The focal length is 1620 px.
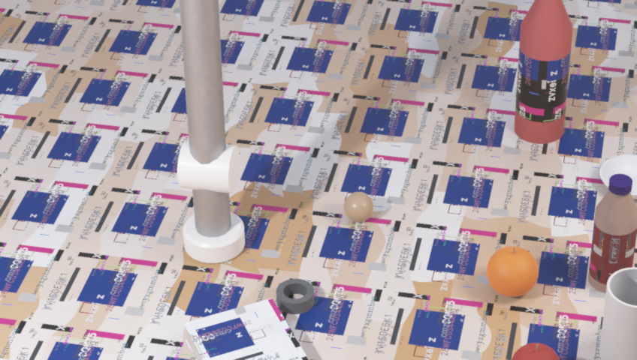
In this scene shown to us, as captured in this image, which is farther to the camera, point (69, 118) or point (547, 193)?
point (69, 118)

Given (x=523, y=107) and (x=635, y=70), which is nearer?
(x=523, y=107)

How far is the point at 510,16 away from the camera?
9.017ft

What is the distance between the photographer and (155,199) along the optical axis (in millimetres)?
2362

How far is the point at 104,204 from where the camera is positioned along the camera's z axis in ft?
7.73

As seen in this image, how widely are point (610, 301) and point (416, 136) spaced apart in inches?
21.86

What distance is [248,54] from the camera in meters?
2.67

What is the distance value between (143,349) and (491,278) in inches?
18.48

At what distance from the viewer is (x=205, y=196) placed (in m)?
2.19

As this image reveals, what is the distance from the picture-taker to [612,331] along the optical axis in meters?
2.03

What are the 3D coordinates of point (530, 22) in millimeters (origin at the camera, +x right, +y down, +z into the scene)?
(308, -229, 2348)

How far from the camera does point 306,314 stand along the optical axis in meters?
2.16

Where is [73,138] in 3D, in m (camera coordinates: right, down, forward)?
(-0.378, -0.064, 2.490)

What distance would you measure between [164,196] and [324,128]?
286 millimetres

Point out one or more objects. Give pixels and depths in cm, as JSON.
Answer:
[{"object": "ball", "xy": [358, 206], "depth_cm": 228.4}]

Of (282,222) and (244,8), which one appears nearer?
(282,222)

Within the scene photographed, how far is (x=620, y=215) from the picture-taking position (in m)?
2.10

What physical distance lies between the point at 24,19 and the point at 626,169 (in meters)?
1.06
